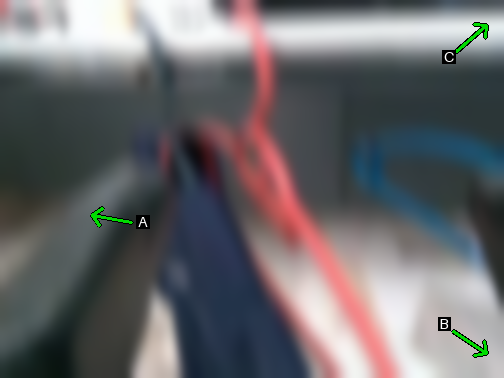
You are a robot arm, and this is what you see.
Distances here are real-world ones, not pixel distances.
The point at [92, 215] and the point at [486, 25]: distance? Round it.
About 23 cm.
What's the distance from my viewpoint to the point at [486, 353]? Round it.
About 97 cm.
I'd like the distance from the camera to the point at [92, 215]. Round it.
About 8 cm.
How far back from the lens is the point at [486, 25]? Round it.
About 23 cm.
